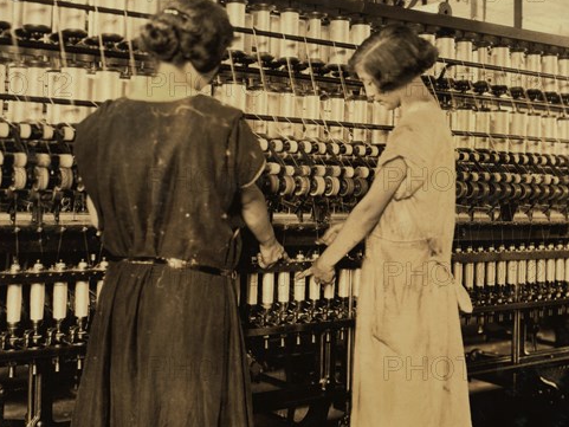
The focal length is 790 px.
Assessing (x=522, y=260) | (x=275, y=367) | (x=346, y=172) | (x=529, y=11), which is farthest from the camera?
(x=529, y=11)

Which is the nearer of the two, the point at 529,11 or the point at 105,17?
the point at 105,17

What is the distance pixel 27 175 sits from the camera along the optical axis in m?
2.76

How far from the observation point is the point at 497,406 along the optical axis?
201 inches

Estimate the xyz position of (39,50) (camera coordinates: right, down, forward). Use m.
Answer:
(-1.00, -0.67, 3.22)

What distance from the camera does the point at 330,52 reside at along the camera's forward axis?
3922 mm

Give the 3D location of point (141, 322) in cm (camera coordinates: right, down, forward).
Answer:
(-39, 30, 218)

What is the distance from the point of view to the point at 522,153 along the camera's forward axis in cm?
438

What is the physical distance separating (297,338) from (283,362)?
174 centimetres

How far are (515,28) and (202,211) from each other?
10.3 feet

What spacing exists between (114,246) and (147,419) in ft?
1.59

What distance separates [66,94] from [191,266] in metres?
1.24

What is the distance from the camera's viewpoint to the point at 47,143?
2.87 m

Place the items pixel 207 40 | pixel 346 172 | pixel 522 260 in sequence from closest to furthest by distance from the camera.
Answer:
pixel 207 40 < pixel 346 172 < pixel 522 260

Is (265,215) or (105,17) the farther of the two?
(105,17)

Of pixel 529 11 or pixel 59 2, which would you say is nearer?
pixel 59 2

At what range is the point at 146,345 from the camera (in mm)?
2161

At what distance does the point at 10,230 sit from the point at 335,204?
1.51m

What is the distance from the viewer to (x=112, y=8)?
3173 mm

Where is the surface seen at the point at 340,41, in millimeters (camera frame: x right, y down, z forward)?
(271, -836, 3891)

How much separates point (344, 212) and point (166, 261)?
1.80 meters

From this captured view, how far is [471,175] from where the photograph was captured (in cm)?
399

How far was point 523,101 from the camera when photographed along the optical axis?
4700 mm
